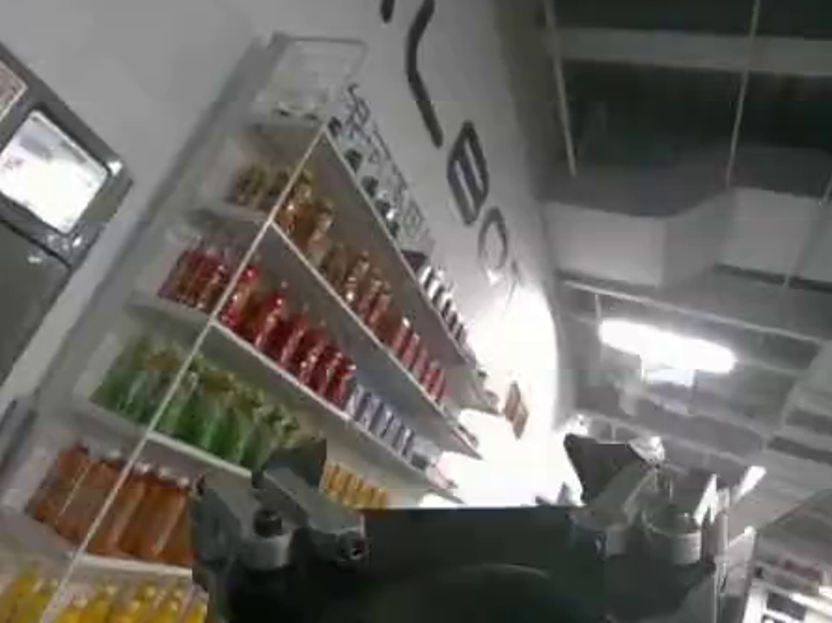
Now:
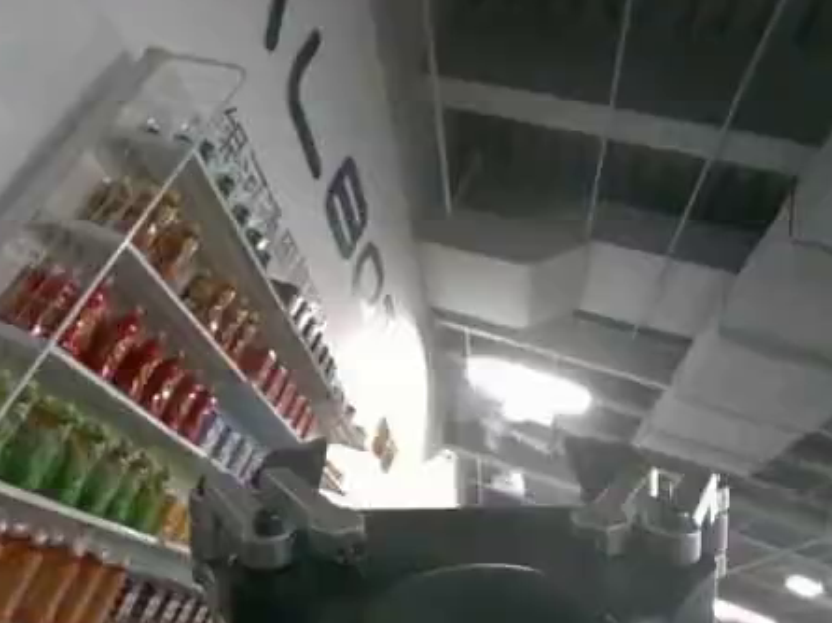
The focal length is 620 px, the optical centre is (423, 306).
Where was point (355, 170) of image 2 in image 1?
[474, 134]
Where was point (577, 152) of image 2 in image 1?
[713, 92]
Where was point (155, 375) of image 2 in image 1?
[301, 345]
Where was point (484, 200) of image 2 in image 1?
[610, 154]
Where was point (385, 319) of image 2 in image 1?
[511, 285]
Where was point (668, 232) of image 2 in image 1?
[826, 171]
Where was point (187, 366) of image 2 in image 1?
[328, 335]
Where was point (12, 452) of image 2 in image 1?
[187, 416]
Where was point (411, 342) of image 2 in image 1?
[538, 306]
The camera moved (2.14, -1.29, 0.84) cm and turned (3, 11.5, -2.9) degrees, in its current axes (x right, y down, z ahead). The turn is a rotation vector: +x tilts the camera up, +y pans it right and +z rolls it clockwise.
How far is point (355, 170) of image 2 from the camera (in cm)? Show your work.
In image 1: (474, 134)
Lens distortion: small
Without the rotation = (474, 134) rotated by (-3, -11.5, 2.9) degrees = (357, 168)
Disparity in x = 357 - 355 = 2 px, too small to triangulate
Depth ≈ 356.2 cm
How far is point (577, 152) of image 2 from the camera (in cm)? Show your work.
In image 1: (713, 92)
Lens distortion: small
Without the rotation = (713, 92) rotated by (-3, -11.5, 2.9) degrees = (578, 152)
Disparity in x = 578 - 577 = 1 px, too small to triangulate
Depth ≈ 442.4 cm
